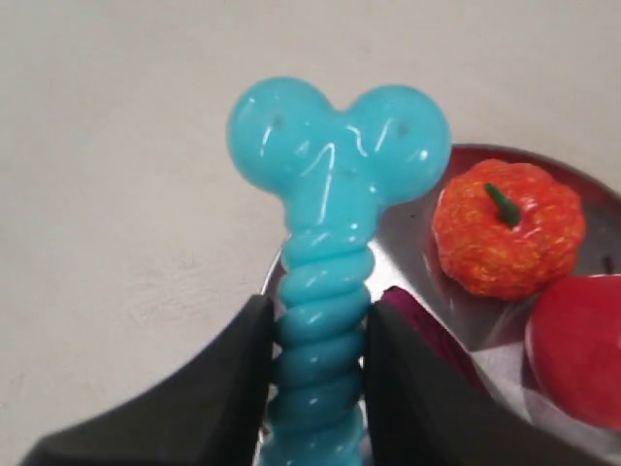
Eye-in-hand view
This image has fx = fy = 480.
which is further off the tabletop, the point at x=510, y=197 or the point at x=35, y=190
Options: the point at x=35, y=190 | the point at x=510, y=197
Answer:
the point at x=510, y=197
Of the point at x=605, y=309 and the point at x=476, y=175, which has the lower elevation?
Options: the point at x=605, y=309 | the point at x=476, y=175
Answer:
the point at x=476, y=175
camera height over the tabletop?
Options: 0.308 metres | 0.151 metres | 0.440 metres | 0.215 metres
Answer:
0.308 metres
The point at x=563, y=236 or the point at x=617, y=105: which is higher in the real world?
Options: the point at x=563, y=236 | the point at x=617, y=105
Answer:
the point at x=563, y=236
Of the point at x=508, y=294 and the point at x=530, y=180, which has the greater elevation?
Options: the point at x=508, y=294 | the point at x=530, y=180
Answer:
the point at x=530, y=180
